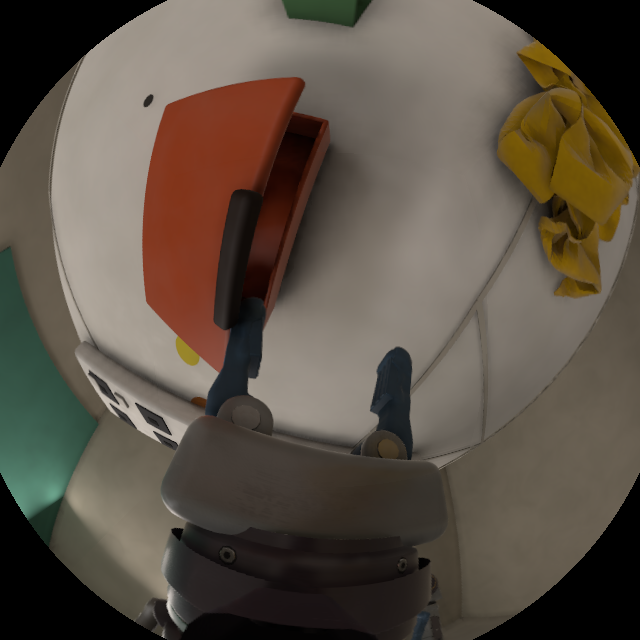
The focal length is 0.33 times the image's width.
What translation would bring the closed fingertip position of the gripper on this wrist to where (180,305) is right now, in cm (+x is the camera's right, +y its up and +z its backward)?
(-9.2, 2.0, 0.8)

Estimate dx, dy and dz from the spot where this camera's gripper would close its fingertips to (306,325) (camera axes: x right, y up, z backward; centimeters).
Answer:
(-1.7, 0.5, -9.4)

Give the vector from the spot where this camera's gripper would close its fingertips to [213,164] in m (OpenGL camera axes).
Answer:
(-0.050, 0.077, 0.056)

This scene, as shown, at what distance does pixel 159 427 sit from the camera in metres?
0.320

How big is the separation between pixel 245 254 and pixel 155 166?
0.106 metres

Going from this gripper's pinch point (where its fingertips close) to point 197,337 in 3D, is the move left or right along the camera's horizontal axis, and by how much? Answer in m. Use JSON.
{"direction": "left", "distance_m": 0.081}

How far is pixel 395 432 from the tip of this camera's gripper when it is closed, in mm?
66

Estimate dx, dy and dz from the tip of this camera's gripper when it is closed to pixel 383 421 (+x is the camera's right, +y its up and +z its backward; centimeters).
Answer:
(2.4, -3.4, 3.9)

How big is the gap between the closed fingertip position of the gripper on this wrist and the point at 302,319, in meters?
0.093

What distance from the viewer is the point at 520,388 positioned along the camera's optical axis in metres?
0.270

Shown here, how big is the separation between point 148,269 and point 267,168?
125mm

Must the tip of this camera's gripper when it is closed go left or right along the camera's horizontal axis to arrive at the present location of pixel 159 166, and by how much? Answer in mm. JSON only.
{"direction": "left", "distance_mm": 101}

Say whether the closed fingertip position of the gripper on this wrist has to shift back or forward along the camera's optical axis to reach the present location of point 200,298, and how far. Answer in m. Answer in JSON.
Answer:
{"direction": "back", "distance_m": 0.020}

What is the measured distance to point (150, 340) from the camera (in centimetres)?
25.1

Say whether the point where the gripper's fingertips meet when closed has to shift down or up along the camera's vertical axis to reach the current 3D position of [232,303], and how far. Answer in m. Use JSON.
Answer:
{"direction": "up", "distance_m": 0.017}

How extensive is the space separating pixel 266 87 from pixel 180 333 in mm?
152

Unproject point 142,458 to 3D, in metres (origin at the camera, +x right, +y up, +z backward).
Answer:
(-1.432, -1.117, -1.032)

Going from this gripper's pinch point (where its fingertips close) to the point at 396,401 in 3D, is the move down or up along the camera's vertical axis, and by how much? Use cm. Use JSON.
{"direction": "down", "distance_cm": 2.6}

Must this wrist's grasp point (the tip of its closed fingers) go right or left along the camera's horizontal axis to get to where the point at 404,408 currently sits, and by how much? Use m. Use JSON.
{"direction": "right", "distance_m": 0.035}

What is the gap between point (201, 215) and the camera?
0.080 m
